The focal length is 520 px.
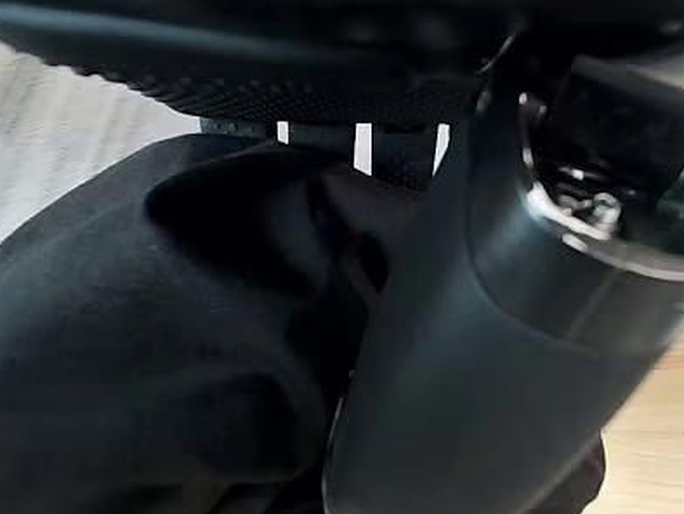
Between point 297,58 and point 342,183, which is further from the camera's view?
point 342,183

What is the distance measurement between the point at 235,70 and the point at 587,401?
5.7 centimetres

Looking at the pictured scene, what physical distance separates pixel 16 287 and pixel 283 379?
47 millimetres

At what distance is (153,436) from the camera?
88 millimetres

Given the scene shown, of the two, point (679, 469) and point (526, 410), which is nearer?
point (526, 410)

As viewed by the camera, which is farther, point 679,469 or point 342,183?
point 679,469

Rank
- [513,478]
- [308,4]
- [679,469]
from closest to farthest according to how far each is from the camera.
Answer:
[308,4]
[513,478]
[679,469]

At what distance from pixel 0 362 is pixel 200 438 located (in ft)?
0.114

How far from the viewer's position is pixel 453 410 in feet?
0.222

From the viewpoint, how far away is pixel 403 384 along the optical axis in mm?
71

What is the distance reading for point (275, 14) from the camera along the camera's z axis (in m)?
0.051

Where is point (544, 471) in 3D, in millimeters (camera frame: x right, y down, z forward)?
(27, 28, 70)

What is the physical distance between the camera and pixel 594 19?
52 millimetres

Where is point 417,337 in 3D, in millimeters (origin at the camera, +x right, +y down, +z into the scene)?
(10, 10, 67)

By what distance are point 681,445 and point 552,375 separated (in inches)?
18.25

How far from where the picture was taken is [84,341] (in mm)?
87

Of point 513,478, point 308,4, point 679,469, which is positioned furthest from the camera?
point 679,469

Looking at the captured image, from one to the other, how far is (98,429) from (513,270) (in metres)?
0.072

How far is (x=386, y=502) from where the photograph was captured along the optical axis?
81mm

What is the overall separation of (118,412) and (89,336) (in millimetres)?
13

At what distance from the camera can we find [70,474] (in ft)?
0.305

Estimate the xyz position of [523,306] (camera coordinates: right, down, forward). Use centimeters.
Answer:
(2.0, 0.5, 5.6)

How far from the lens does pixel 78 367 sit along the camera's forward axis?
0.088 metres
